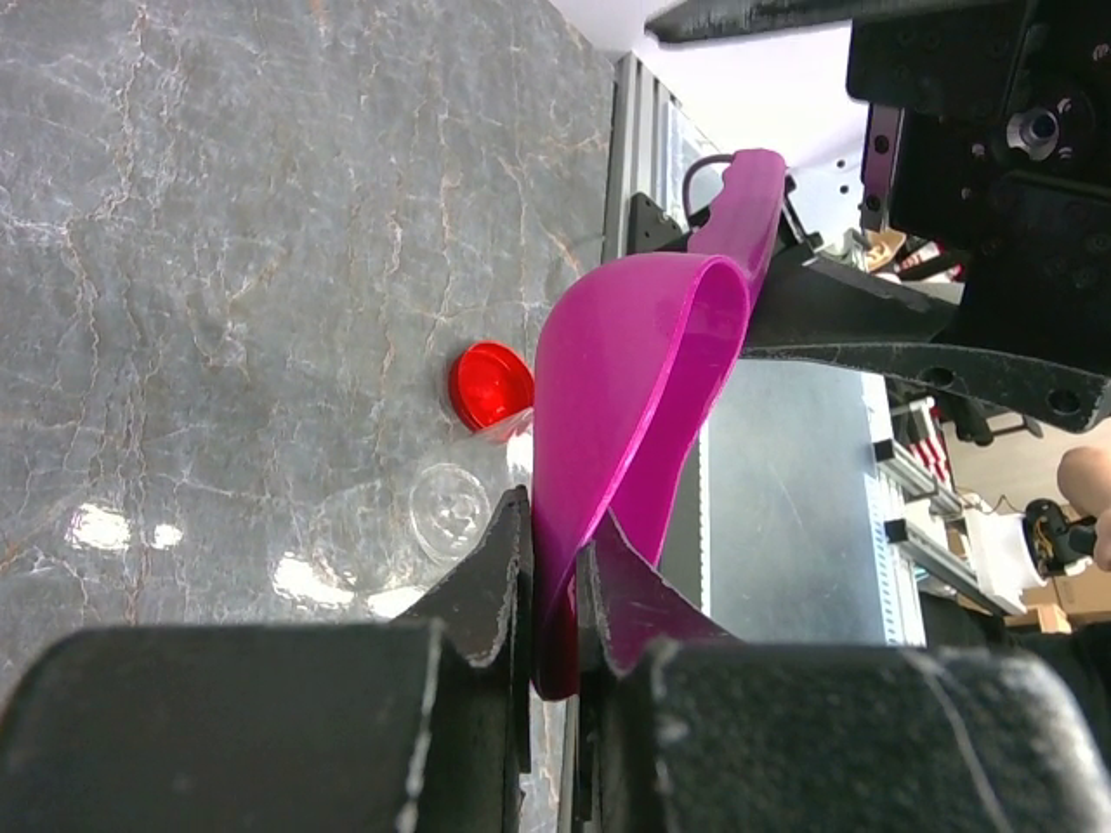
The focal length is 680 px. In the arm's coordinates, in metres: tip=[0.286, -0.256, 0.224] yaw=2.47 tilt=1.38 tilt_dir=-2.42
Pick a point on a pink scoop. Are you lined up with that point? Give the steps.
Pink scoop: pixel (637, 351)
Where the gripper would land if it went straight down: (234, 617)
Gap right in the image ≈ -0.007 m (measured in the arm's xy plane; from this camera angle, the point appears right of the landing spot)
Gap up in the image ≈ 0.021 m
Image right, in the arm's axes = (cos(yaw), sin(yaw)) = (cos(2.47), sin(2.47)) = (-0.783, 0.622)
Image up, in the arm's axes = (-sin(yaw), cos(yaw)) = (-0.622, -0.783)
Move = gap right × image right + gap up × image up = -0.007 × (-0.783, 0.622) + 0.021 × (-0.622, -0.783) = (-0.008, -0.021) m
Target = tip + move = (0.286, -0.256) + (-0.008, -0.021) = (0.278, -0.277) m
Length of the move = √((-0.008)² + (-0.021)²) = 0.022 m
Lined up (within 0.02 m)? 0.022 ≥ 0.02, so no
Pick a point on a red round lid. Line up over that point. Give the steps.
Red round lid: pixel (492, 386)
Where the gripper would land if it went straight down: (234, 617)
Gap right in the image ≈ 0.129 m
Gap up in the image ≈ 0.157 m
Image right, in the arm's axes = (cos(yaw), sin(yaw)) = (cos(2.47), sin(2.47)) = (-0.783, 0.622)
Image up, in the arm's axes = (-sin(yaw), cos(yaw)) = (-0.622, -0.783)
Move = gap right × image right + gap up × image up = 0.129 × (-0.783, 0.622) + 0.157 × (-0.622, -0.783) = (-0.199, -0.043) m
Target = tip + move = (0.286, -0.256) + (-0.199, -0.043) = (0.087, -0.299) m
Length of the move = √((-0.199)² + (-0.043)²) = 0.204 m
Lined up before the move (within 0.02 m)? 0.204 ≥ 0.02, so no
